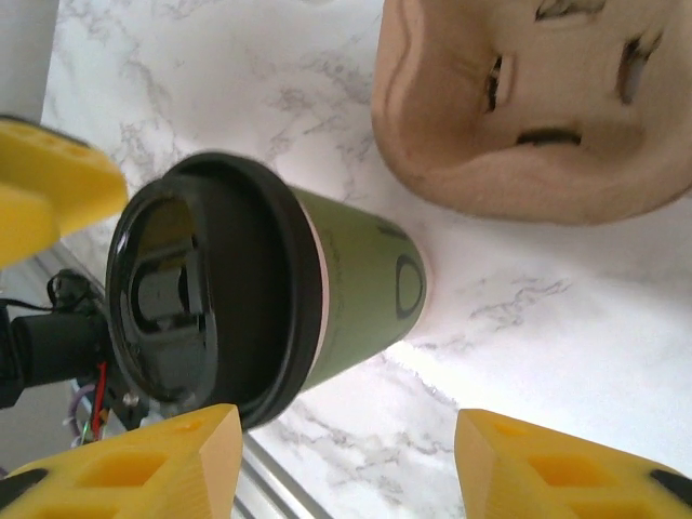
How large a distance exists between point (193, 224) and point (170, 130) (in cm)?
26.5

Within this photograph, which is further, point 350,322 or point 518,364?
point 518,364

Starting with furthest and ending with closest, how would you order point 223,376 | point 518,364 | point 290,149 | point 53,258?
point 53,258, point 290,149, point 518,364, point 223,376

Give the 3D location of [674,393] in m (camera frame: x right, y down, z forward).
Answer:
(0.116, 0.046, 0.149)

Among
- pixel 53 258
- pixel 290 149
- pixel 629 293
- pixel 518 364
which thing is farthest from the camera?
pixel 53 258

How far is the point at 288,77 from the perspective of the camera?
0.262m

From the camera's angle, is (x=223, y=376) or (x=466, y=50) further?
(x=466, y=50)

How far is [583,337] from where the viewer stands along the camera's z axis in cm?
16.6

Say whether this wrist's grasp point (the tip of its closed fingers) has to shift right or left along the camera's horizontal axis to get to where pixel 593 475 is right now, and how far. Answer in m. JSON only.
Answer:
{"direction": "right", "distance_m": 0.039}

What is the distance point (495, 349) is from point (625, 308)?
0.053 meters

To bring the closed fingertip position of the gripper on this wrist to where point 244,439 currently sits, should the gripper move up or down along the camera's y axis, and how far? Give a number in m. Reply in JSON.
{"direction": "down", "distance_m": 0.084}

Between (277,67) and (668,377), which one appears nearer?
(668,377)

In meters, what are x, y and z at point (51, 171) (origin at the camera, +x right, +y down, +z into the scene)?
(-0.122, -0.038, 0.175)

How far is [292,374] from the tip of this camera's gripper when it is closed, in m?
0.026

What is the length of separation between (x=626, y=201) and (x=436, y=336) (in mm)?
113

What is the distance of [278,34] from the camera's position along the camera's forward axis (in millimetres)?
267

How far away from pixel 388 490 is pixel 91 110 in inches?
17.38

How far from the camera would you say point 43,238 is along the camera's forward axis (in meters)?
0.133

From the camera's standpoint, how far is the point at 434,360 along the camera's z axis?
20.4 cm

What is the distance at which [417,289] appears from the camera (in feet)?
0.600

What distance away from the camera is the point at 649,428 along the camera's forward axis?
154mm

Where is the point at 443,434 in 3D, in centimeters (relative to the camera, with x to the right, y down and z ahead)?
(4.7, 8.1, 20.1)

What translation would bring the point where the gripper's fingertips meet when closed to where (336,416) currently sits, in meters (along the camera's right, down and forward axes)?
(-0.006, 0.051, 0.147)

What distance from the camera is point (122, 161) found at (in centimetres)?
38.8

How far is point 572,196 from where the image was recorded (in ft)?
0.370

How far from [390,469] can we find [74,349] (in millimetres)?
300

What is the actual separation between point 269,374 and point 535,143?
0.123 metres
